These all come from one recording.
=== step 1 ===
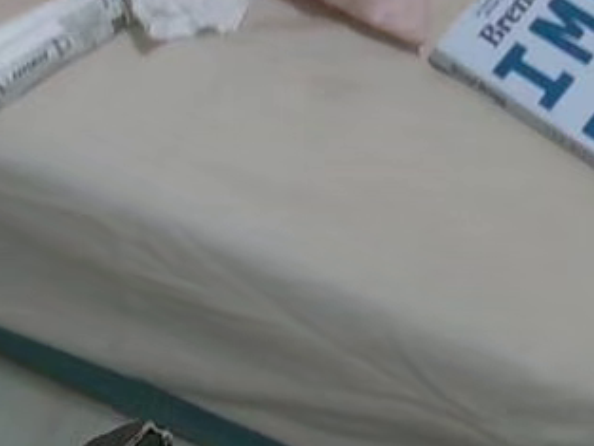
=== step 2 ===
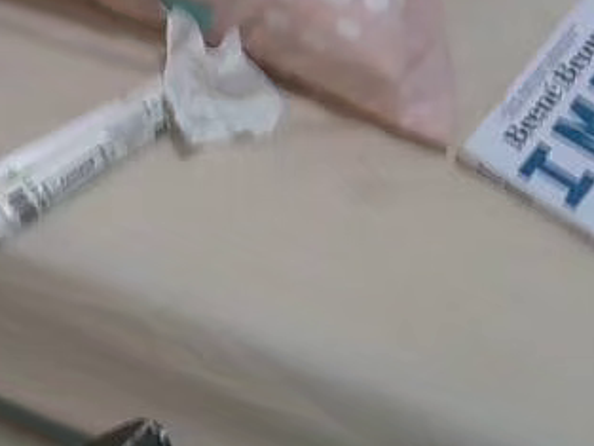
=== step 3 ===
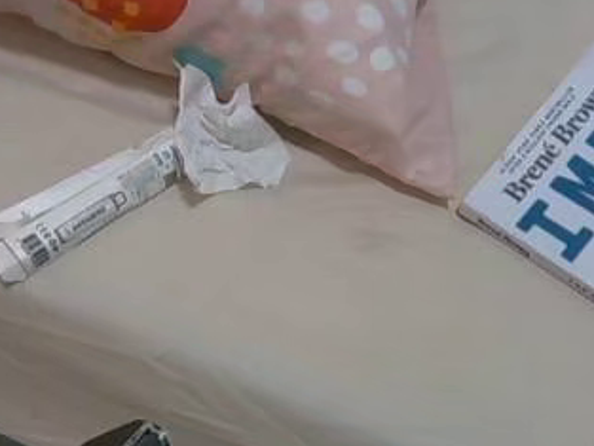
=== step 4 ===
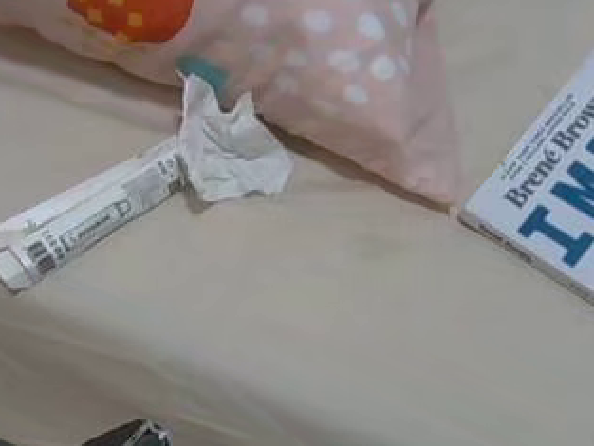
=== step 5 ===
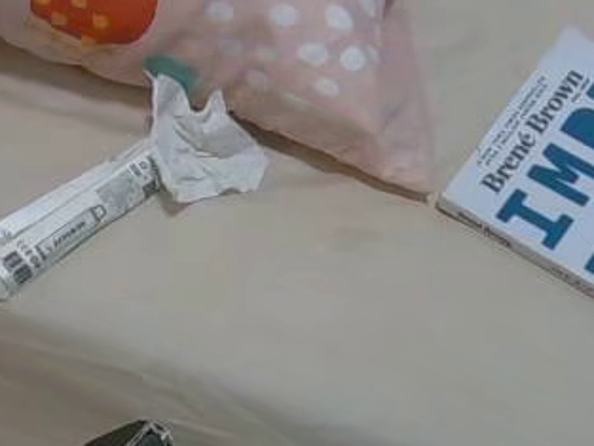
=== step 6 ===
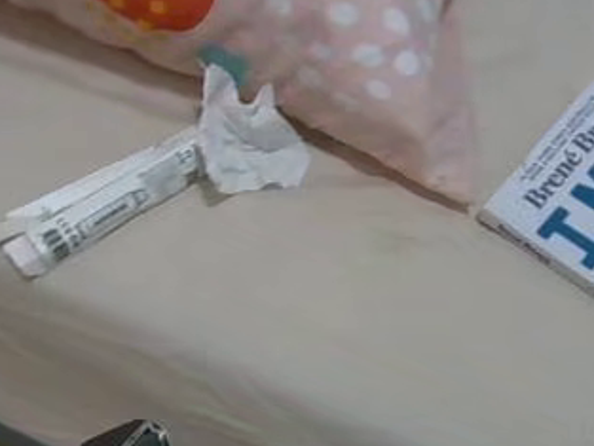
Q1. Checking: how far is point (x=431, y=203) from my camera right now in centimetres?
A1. 48.1

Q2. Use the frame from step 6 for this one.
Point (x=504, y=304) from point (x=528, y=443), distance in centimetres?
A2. 8.6

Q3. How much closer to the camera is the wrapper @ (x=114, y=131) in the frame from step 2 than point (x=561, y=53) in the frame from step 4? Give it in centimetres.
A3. 13.3

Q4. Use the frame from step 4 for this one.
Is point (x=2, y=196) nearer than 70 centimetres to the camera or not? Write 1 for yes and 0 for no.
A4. 1

